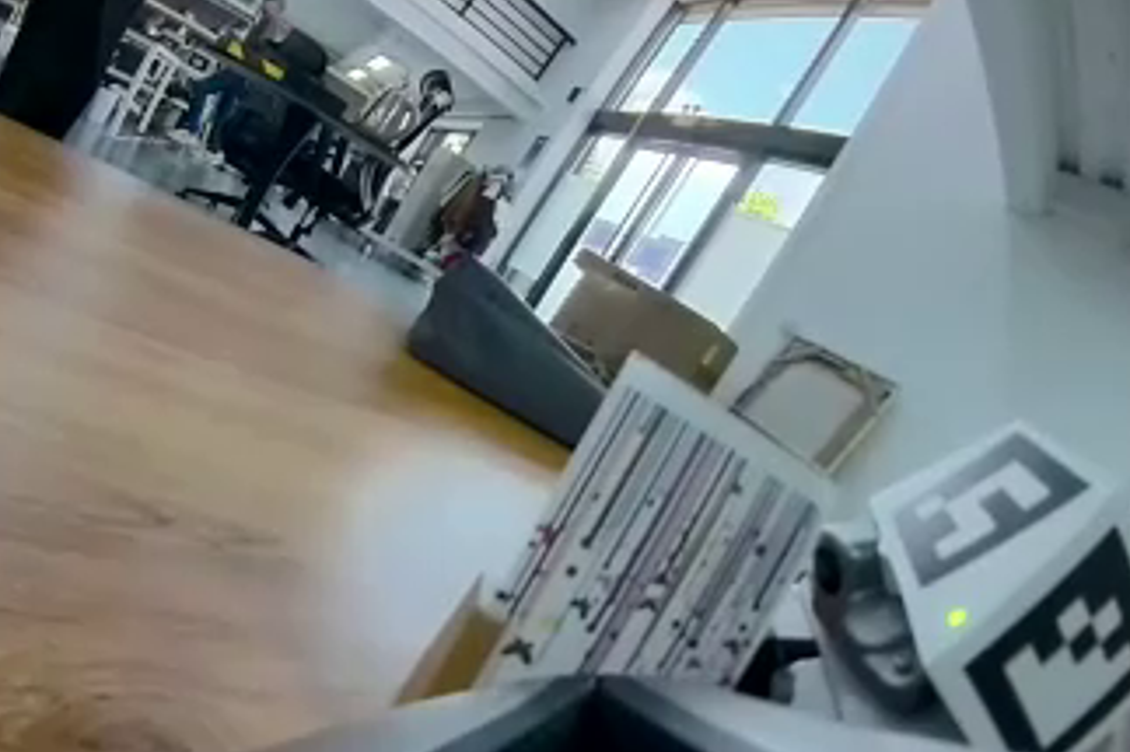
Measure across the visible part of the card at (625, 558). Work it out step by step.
Real size ≈ 8.0 cm
Edge pixels: (546, 509), (757, 640)
Apparent size = sqrt((757 - 546)^2 + (640 - 509)^2) = 248 px
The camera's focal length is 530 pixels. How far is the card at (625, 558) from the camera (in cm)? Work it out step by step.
Depth = focal length * real size / apparent size = 530 * 8.0 / 248 = 17.1 cm
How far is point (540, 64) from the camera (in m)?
5.876
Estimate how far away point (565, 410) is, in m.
0.612
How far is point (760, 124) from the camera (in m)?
3.787
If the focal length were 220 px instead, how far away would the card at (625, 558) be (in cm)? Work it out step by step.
Depth = focal length * real size / apparent size = 220 * 8.0 / 248 = 7.1 cm
